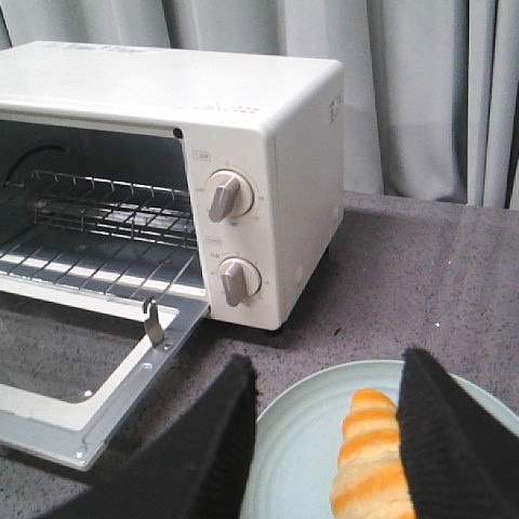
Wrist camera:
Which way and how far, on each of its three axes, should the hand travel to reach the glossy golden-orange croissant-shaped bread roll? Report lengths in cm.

Right by 2.3cm, then down by 16.2cm, then forward by 13.8cm.

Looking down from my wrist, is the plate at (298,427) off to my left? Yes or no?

Yes.

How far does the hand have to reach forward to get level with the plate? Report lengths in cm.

21.3cm.

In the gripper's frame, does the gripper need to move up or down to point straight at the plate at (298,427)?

Down.

